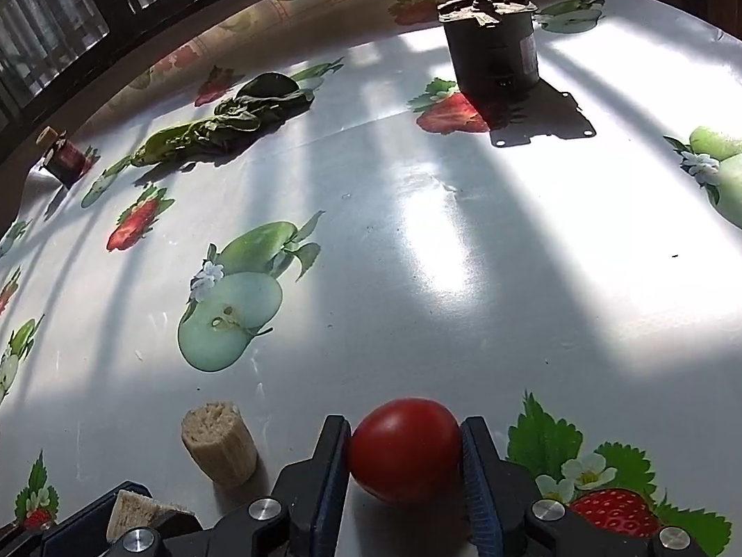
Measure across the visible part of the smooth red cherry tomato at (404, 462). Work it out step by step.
Real span: about 2.9 cm
Edge pixels: (404, 398), (404, 503)
Span in pixels = 503 - 398 = 105 px
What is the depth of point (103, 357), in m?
0.205
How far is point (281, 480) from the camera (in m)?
0.089
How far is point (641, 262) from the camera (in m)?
0.145
